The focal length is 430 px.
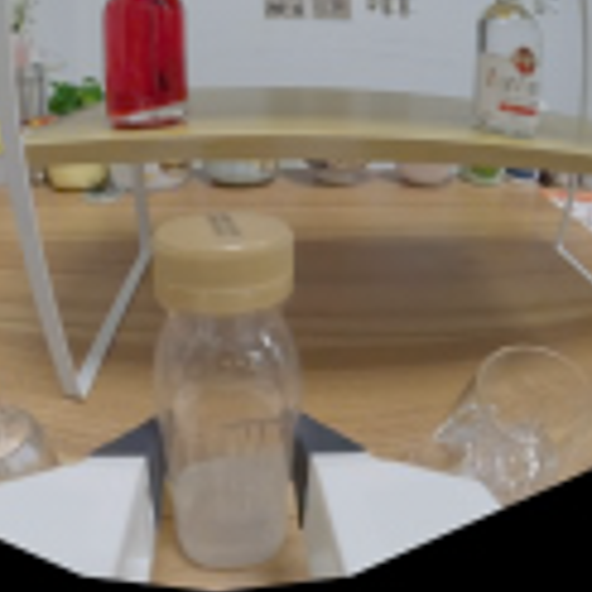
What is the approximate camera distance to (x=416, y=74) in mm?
1817

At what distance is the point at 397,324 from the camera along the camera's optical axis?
323 mm

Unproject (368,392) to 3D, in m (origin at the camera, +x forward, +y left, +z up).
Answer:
(0.262, -0.047, -0.062)

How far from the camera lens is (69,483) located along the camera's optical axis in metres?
0.083

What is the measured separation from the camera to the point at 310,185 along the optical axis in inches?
23.36

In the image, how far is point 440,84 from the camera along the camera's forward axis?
1.850m

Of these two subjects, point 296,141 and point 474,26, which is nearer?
point 296,141

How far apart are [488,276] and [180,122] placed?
331 millimetres

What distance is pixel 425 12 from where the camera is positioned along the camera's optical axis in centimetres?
164.1

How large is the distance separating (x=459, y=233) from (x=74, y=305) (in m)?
0.418

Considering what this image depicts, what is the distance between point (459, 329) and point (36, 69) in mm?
646

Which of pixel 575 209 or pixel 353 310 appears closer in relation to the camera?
pixel 353 310

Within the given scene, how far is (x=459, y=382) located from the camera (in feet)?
0.881

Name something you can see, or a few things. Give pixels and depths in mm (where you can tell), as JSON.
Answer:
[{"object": "red label", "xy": [507, 55], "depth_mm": 160}, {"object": "empty clear glass", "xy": [512, 416]}, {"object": "red bottle", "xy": [146, 40], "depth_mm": 141}, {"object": "white shelf rack", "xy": [329, 132], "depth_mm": 159}, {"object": "clear bottle", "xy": [228, 397]}]

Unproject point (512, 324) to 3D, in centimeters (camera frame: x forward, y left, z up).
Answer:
(32.3, -18.5, -3.2)

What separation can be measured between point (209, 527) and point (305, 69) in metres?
1.985

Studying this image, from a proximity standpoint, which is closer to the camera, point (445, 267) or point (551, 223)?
point (445, 267)

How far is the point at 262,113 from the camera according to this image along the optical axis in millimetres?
204
